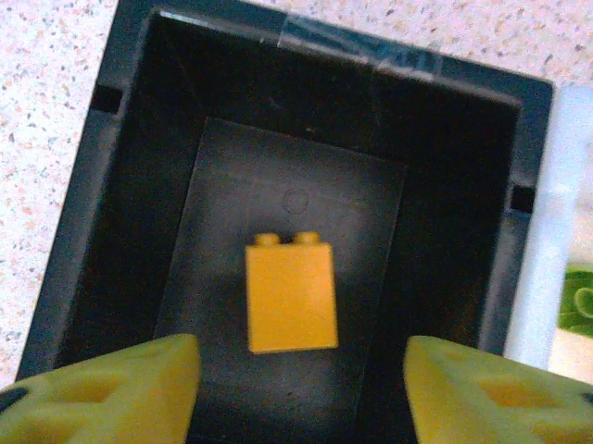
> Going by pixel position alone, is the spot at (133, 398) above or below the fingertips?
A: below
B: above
A
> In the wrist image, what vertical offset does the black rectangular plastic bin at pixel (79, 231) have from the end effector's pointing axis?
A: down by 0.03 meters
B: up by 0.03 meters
B
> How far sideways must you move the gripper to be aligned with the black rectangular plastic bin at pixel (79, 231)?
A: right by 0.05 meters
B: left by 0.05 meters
B
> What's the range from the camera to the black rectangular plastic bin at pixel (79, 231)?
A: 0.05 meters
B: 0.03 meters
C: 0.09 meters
C
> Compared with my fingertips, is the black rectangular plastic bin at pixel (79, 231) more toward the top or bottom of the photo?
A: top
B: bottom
A
